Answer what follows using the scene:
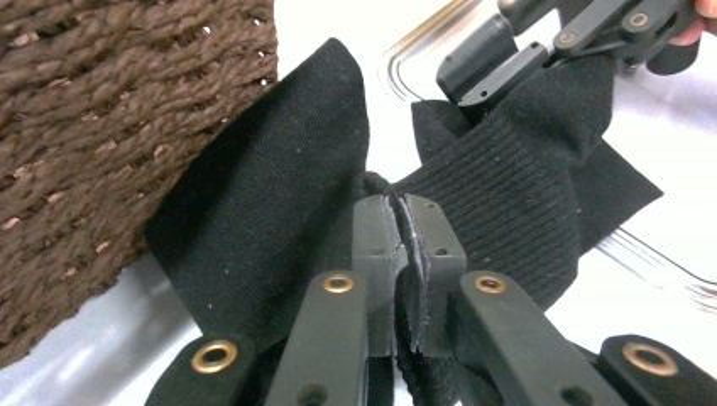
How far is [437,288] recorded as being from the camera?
0.240ft

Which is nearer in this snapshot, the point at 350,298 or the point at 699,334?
the point at 350,298

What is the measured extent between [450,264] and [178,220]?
3.21 inches

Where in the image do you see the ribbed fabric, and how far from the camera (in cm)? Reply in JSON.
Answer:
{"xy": [254, 186], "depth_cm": 11.4}

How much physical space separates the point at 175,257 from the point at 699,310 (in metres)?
0.203

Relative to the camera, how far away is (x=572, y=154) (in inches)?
4.73

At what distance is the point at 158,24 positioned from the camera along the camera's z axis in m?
0.082

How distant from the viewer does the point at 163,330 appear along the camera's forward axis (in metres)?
0.119

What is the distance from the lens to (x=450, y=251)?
0.245 feet

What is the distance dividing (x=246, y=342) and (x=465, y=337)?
0.038 meters

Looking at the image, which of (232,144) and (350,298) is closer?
(350,298)

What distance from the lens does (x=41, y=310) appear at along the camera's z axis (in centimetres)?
10.1

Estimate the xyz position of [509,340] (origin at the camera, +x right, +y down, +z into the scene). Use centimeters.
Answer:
(2.3, 2.1, 5.5)

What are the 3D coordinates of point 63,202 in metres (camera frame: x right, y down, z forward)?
(-0.074, 0.000, 0.091)

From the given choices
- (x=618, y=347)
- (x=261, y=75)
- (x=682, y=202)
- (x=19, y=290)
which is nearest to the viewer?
(x=618, y=347)

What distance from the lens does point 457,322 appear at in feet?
0.225

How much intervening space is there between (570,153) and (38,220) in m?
0.153

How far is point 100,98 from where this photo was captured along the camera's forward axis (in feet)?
0.267
